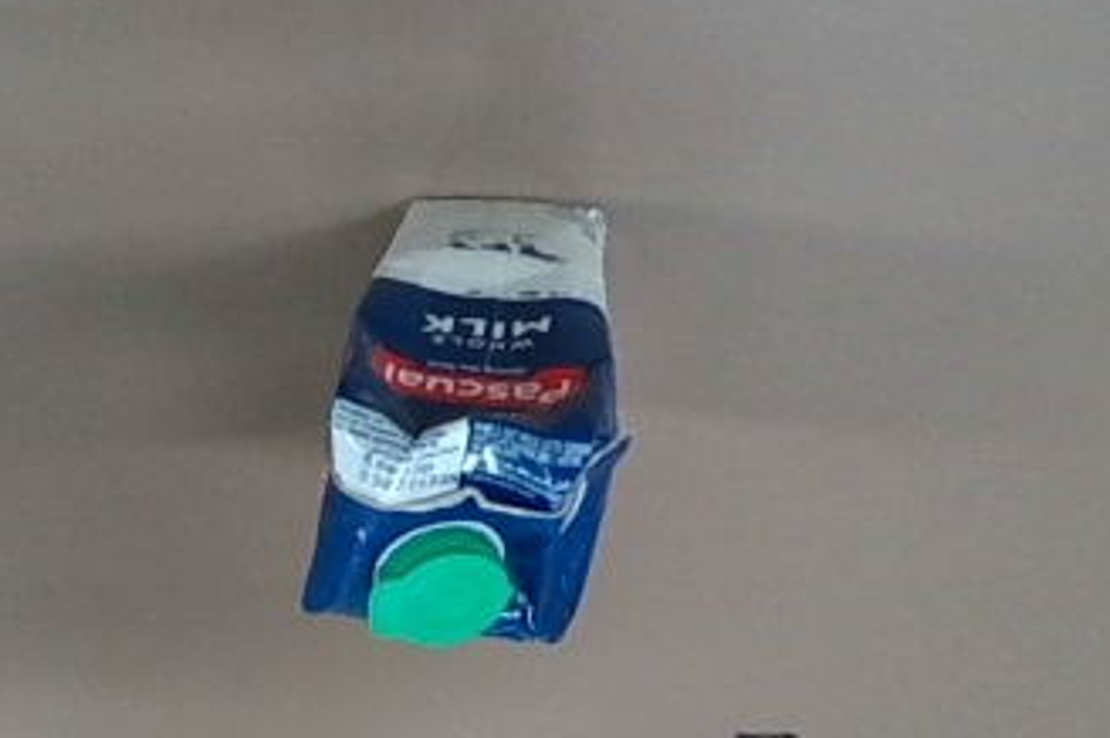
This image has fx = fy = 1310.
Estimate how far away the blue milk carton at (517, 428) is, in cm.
31.5
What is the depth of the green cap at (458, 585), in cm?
31.8
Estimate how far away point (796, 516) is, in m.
0.52
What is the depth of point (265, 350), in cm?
51.7
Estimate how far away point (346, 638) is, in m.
0.56
